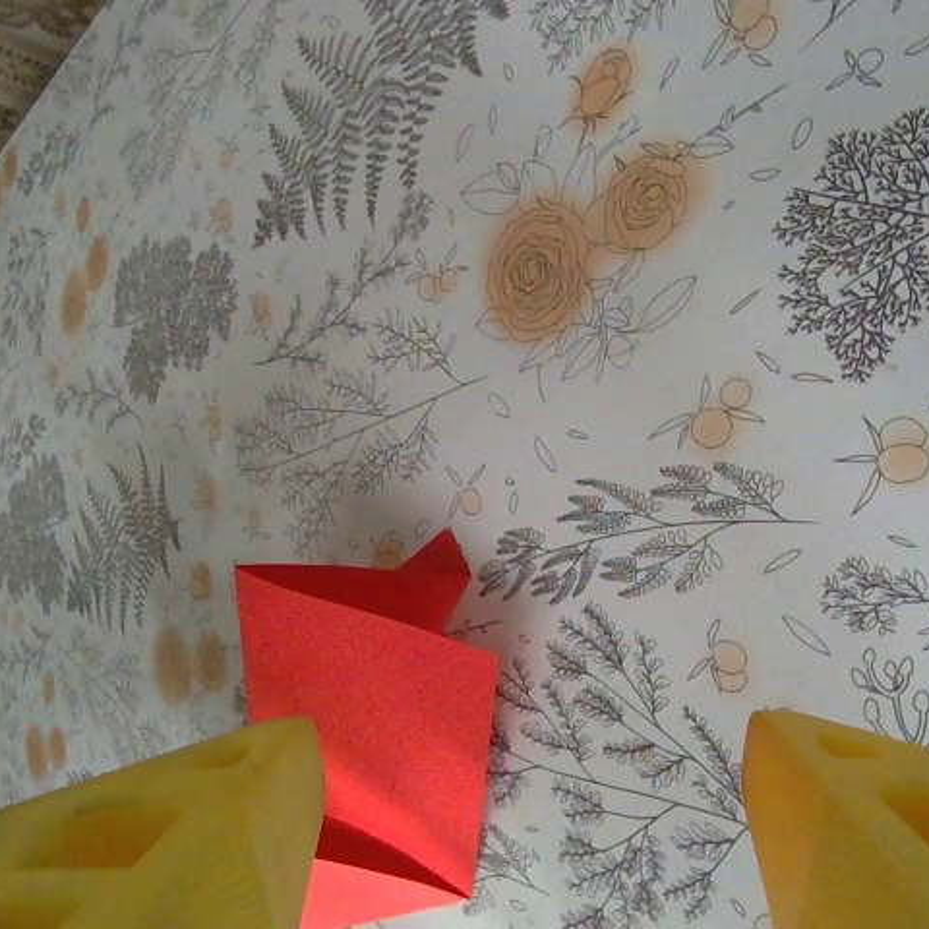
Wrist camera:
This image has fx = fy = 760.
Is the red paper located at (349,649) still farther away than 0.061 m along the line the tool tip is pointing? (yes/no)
yes
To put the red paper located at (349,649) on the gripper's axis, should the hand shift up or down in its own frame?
down
